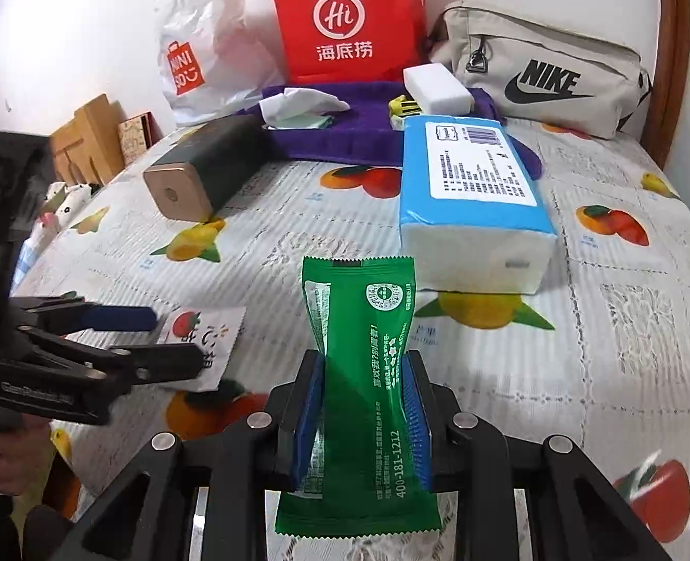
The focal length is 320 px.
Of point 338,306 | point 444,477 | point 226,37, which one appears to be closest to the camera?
point 444,477

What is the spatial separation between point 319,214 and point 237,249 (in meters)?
0.074

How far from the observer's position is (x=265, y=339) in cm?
19.0

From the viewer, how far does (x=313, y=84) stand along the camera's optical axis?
0.463 meters

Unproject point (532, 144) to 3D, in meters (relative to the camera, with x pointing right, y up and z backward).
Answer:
(0.233, 0.171, -0.325)

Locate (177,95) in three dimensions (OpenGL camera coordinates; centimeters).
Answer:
(-32.5, 35.0, -47.6)

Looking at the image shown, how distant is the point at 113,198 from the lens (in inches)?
15.30

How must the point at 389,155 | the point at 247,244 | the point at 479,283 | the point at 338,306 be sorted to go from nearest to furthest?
1. the point at 338,306
2. the point at 479,283
3. the point at 247,244
4. the point at 389,155

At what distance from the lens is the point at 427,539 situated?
102 millimetres

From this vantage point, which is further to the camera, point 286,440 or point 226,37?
point 226,37

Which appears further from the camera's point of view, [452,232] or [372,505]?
[452,232]

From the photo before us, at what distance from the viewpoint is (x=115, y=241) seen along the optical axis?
298 mm

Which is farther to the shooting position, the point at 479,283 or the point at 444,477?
the point at 479,283

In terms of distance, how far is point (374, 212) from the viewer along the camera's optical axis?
26.1 cm

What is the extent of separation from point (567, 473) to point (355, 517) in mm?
68

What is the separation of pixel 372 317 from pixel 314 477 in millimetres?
67

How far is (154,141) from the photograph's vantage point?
2.632 feet

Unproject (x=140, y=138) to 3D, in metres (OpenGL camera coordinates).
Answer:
(-0.628, 0.426, -0.756)

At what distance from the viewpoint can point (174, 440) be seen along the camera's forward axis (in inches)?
2.60

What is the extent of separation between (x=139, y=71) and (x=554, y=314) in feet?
3.499

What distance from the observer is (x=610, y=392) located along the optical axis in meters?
0.126

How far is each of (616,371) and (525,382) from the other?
0.214 ft

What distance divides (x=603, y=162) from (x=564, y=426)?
1.183 feet
